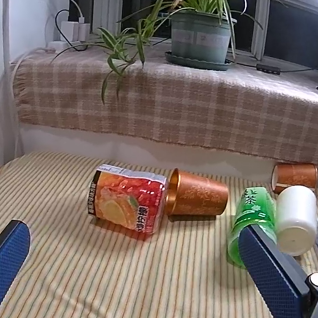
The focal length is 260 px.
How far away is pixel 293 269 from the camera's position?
7.7 centimetres

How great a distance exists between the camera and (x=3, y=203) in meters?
0.358

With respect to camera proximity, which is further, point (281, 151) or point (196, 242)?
point (281, 151)

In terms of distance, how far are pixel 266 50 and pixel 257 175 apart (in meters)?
0.845

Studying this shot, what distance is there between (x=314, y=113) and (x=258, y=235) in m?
0.432

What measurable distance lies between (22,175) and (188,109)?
1.086 ft

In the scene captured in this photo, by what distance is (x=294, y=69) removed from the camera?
42.64 inches

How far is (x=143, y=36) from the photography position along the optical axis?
1.238ft

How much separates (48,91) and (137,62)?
185 mm

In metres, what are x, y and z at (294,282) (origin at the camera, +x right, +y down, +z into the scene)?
(0.047, 0.042, 0.070)

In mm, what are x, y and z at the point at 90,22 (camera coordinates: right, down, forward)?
(-292, -613, 994)

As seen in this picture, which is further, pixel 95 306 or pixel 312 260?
pixel 312 260

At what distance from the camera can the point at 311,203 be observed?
340 mm

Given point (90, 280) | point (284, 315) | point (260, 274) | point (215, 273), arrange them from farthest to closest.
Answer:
point (215, 273) > point (90, 280) > point (260, 274) > point (284, 315)

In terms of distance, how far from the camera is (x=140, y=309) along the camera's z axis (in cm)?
24.8

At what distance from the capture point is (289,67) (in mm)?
1073

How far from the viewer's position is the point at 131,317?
0.783ft

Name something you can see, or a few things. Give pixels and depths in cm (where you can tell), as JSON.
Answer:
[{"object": "copper cup", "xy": [195, 197], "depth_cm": 36.7}, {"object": "potted plant", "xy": [199, 36], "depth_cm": 47.3}, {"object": "white cup", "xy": [296, 220], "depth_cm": 31.0}, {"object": "striped bedcover", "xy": [90, 288], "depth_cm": 26.2}, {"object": "window ledge", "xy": [214, 106]}, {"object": "red-orange printed cup", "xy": [127, 201], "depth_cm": 31.8}]
